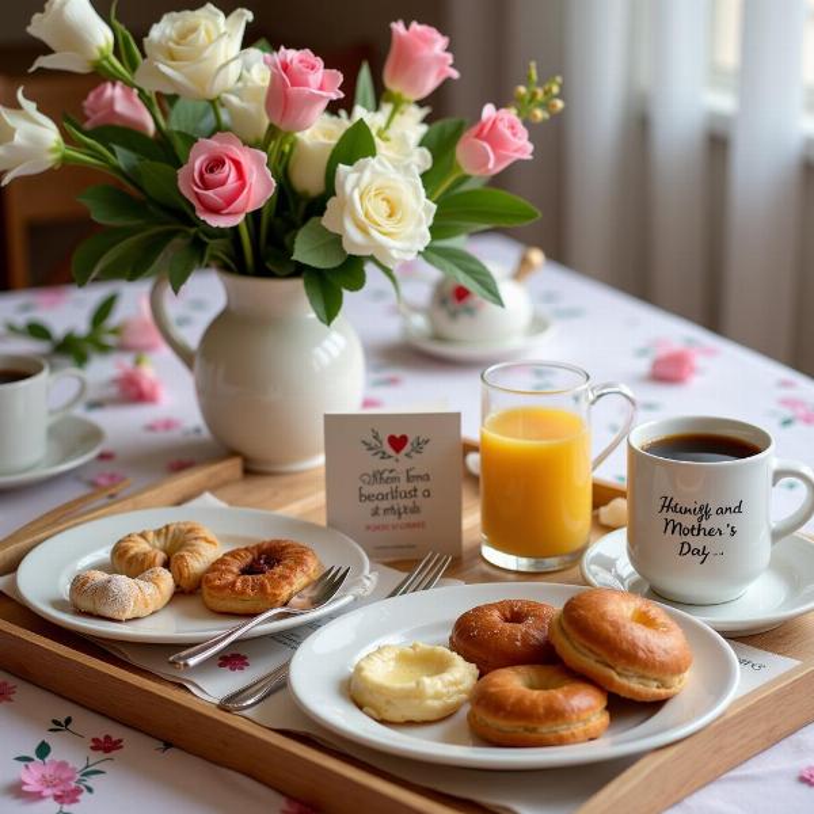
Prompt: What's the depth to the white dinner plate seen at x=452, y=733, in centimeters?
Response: The white dinner plate seen at x=452, y=733 sits about 111 centimeters away.

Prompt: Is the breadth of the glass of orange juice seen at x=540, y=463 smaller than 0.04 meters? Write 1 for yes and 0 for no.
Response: 0

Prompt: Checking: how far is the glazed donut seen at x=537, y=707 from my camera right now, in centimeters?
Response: Close to 108 centimeters.

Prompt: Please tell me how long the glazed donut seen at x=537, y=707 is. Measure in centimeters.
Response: Probably 8 centimeters.

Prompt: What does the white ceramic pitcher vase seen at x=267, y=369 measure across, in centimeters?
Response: Somewhere near 18 centimeters.

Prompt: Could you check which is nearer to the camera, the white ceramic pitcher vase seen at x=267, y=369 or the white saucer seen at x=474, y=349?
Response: The white ceramic pitcher vase, by the look of it.

